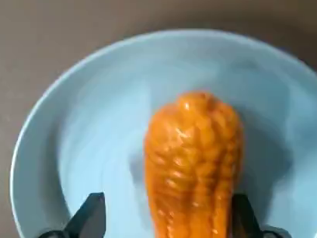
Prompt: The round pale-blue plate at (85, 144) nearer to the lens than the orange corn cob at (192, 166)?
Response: no

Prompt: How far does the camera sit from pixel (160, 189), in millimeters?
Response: 127

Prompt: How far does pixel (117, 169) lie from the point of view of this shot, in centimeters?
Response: 17.5

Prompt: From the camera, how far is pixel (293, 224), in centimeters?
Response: 17.4

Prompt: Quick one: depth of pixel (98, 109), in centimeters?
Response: 16.2

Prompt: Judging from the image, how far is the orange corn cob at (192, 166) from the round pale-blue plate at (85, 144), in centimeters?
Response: 7.6

